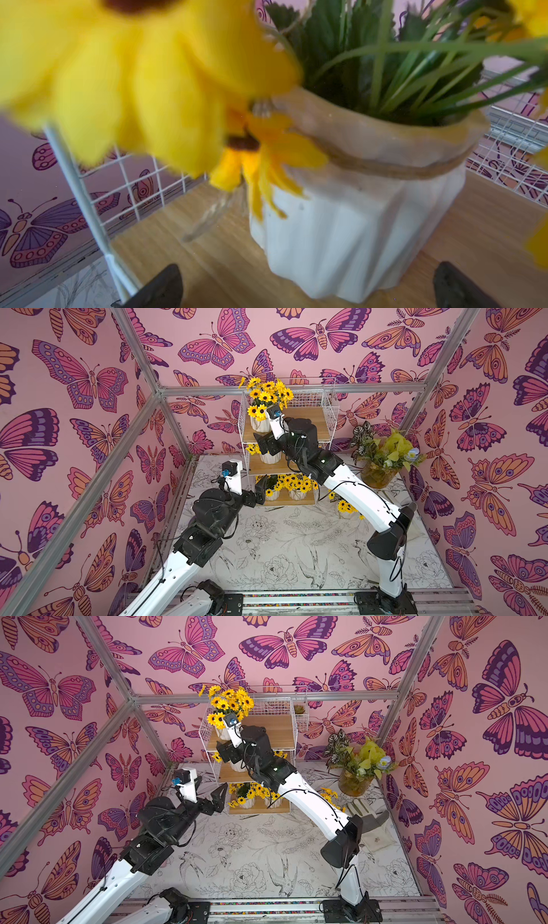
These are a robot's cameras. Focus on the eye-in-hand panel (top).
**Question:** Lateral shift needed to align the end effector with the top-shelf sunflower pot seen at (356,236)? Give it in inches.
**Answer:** Approximately 0.6 in to the right.

